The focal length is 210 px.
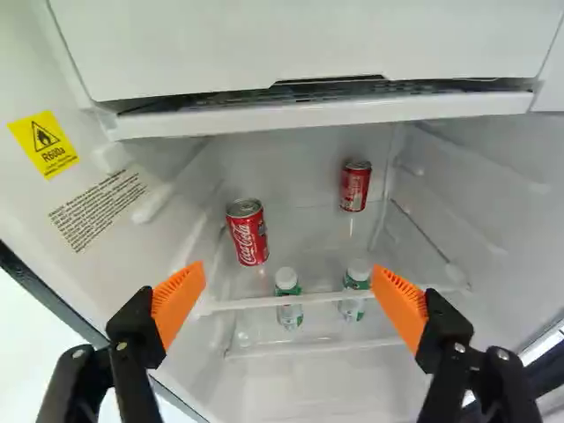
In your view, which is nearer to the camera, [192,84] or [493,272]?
[192,84]

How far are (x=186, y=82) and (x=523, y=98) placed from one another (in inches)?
10.04

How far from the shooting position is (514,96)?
159 millimetres

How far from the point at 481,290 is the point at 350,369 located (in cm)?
34.0

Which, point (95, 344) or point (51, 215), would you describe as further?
point (95, 344)

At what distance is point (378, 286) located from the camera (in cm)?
17.4

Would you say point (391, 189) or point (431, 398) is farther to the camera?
point (391, 189)

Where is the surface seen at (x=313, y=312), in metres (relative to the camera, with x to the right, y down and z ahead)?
(0.051, 0.201, 0.468)

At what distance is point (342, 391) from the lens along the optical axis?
453 mm

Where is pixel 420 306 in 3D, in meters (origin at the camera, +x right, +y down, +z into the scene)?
(0.079, 0.051, 0.128)

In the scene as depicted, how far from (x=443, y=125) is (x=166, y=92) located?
14.79 inches

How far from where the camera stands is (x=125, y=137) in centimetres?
16.8

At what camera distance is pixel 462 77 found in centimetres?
15.0

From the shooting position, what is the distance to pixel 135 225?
19.4 centimetres

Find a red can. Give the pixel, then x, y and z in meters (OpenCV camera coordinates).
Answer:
(248, 233), at (-0.061, 0.017, 0.311)

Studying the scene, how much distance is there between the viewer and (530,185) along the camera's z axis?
0.212 metres

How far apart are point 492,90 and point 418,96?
0.072 meters

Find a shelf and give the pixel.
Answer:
[322,300]

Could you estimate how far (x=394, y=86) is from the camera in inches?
6.77
